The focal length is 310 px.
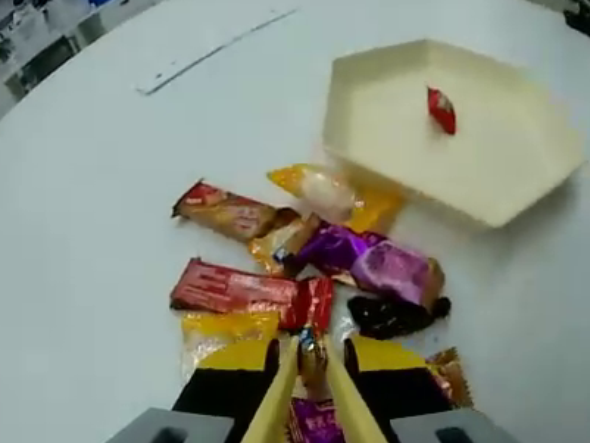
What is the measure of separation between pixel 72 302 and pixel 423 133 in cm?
30.1

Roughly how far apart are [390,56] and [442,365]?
26.0 cm

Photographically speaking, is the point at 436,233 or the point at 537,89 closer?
the point at 436,233

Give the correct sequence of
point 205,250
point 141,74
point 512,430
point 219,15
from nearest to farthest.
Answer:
point 512,430, point 205,250, point 141,74, point 219,15

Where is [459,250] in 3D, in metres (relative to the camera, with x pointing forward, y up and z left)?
(0.166, -0.018, -0.098)

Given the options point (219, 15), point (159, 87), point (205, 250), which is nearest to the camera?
point (205, 250)

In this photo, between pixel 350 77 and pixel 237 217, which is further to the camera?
pixel 350 77

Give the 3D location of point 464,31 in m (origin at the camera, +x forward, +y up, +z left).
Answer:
(0.329, 0.264, -0.236)

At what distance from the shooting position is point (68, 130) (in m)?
0.35

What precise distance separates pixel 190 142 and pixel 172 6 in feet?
2.24

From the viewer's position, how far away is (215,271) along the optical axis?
6.82 inches

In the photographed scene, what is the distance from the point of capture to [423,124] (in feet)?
0.73

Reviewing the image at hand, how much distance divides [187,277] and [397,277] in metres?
0.12

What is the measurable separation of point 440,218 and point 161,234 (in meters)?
0.19

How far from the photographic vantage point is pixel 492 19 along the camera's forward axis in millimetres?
356

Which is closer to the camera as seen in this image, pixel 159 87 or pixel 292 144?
pixel 292 144

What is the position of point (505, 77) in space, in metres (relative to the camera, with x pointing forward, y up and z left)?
(0.223, 0.135, -0.200)

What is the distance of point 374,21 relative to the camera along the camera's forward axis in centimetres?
36.7

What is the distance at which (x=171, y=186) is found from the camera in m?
0.24

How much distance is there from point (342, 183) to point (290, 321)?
8.4 centimetres

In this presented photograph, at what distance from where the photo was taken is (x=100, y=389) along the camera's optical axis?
0.15 m

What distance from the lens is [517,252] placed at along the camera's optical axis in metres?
0.16

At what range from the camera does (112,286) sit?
0.19 metres
